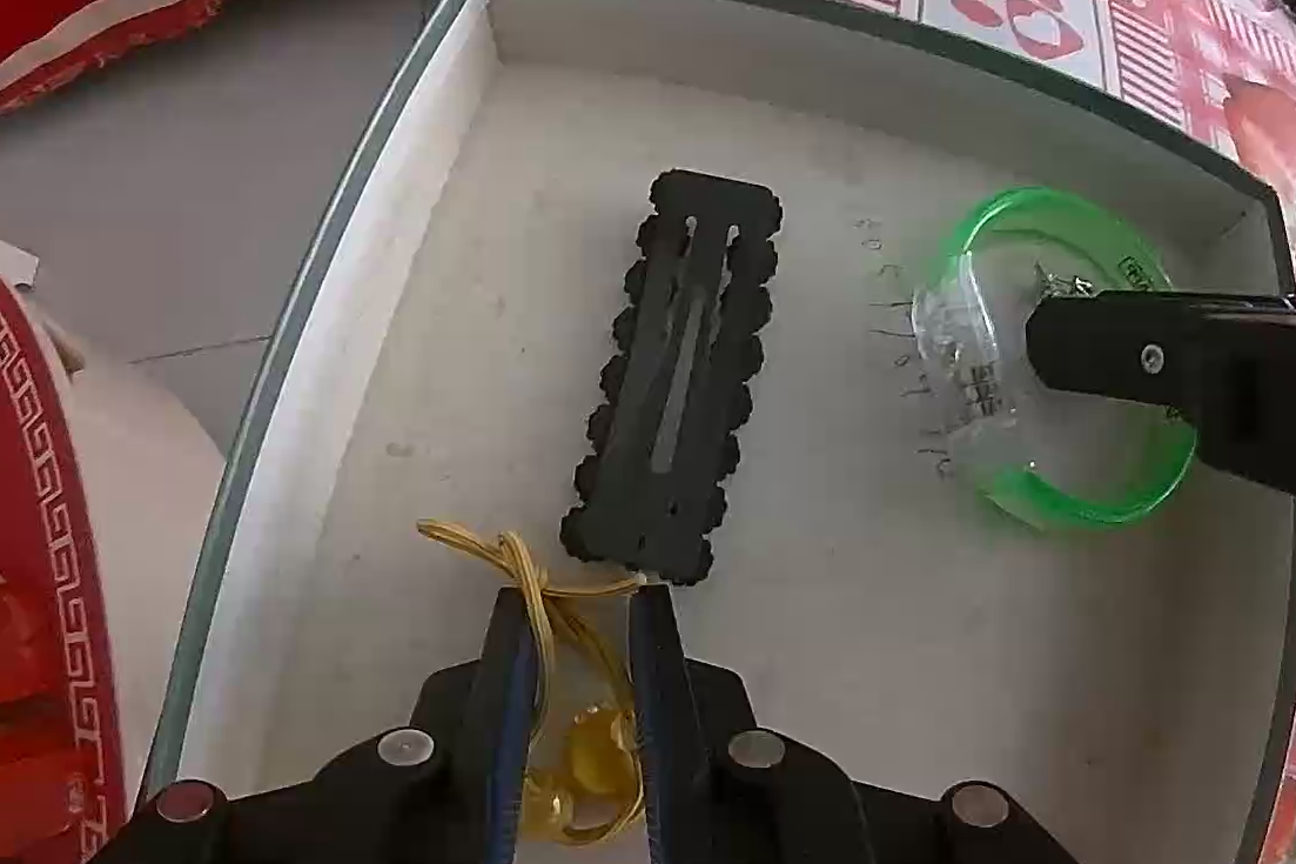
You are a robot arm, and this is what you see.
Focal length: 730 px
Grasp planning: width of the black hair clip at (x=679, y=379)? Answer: Approximately 0.027 metres
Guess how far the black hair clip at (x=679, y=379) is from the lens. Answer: Approximately 0.135 metres
